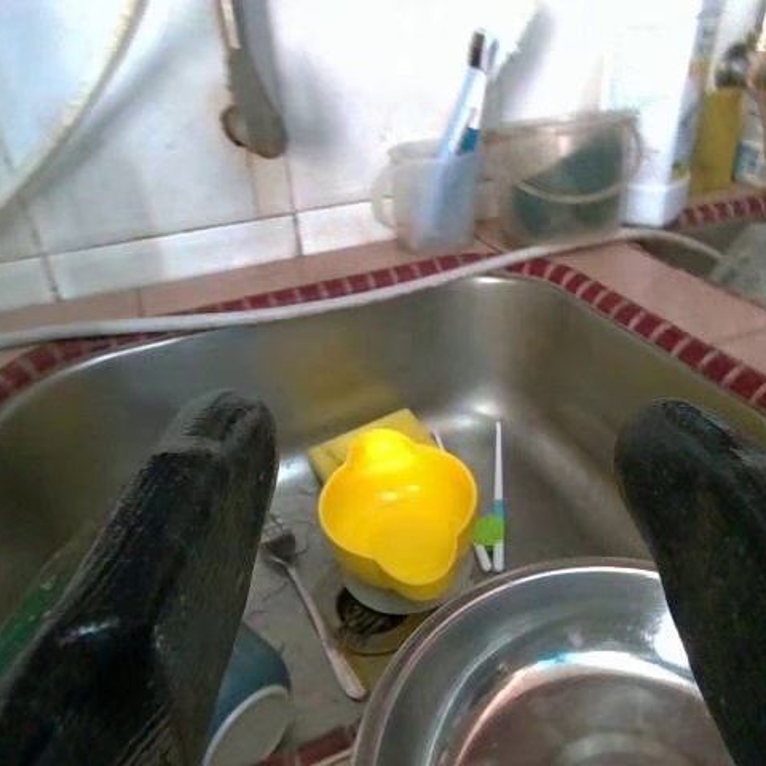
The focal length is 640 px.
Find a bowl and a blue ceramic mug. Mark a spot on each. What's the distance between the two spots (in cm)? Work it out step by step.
Bowl: at (399, 501), depth ≈ 46.1 cm
Blue ceramic mug: at (254, 710), depth ≈ 31.2 cm
Difference across the image ≈ 10.3 cm
Depth difference = 46.1 - 31.2 = 14.9 cm
Straight-line distance = √(difference across the image² + depth difference²) = √(10.3² + 14.9²) = 18.1 cm
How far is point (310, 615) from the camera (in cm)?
42.7
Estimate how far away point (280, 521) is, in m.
0.49
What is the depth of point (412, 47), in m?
0.51
